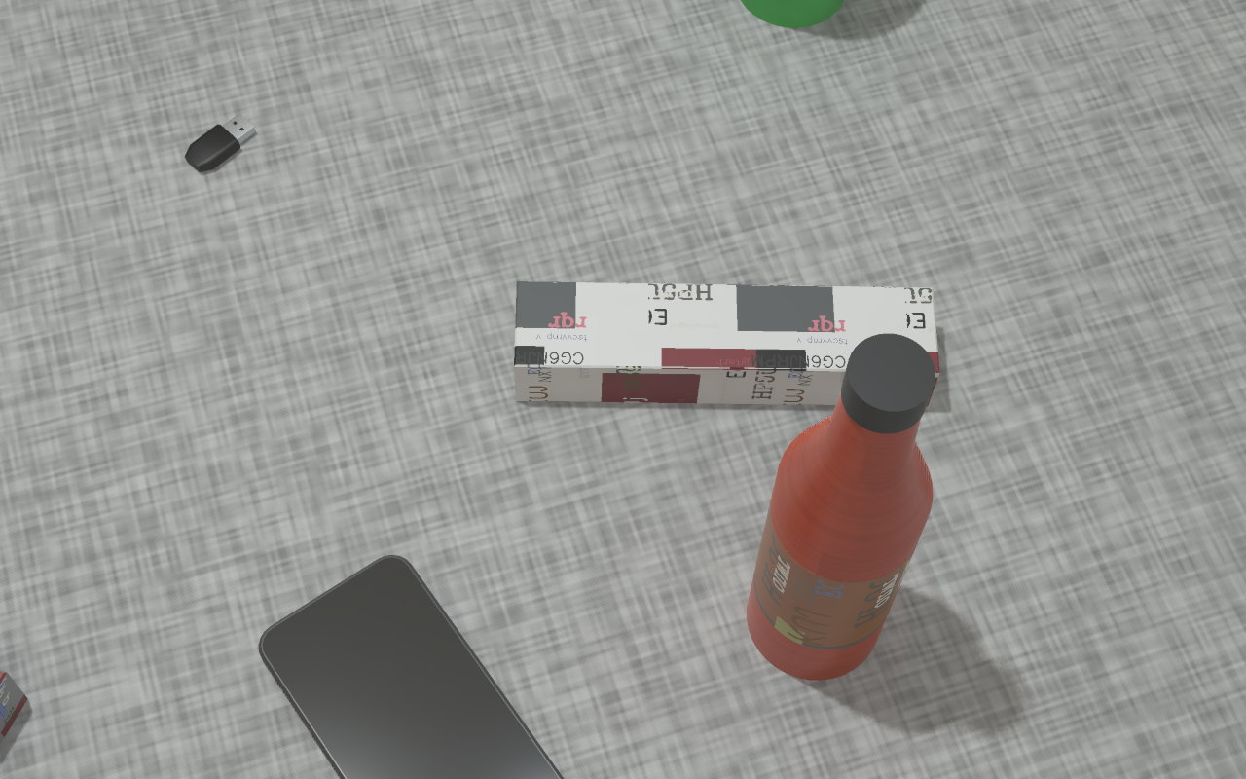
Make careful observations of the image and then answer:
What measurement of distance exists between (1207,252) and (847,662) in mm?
294

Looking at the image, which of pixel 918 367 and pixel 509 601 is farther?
pixel 509 601

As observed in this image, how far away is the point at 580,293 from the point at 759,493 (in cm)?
12.4

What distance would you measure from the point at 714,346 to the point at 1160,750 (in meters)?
0.264

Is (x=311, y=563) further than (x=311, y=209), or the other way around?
(x=311, y=209)

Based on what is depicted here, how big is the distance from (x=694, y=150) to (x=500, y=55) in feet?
0.379

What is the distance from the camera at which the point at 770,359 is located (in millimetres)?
867

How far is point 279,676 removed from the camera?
2.689 feet

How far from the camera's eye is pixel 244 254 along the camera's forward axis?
3.042 feet

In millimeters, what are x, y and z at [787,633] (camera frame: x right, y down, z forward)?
(69, 102, 797)

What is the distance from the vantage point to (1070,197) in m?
0.955

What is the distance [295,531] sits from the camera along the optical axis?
0.860 metres

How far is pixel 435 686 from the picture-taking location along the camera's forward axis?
0.819 metres

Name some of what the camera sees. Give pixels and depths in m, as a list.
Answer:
- plug (219, 143): 0.947 m

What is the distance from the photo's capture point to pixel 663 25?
998 millimetres

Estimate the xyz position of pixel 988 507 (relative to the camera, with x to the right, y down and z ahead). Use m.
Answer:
(0.168, 0.054, 0.874)

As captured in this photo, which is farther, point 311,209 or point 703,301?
point 311,209

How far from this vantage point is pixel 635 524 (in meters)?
0.866
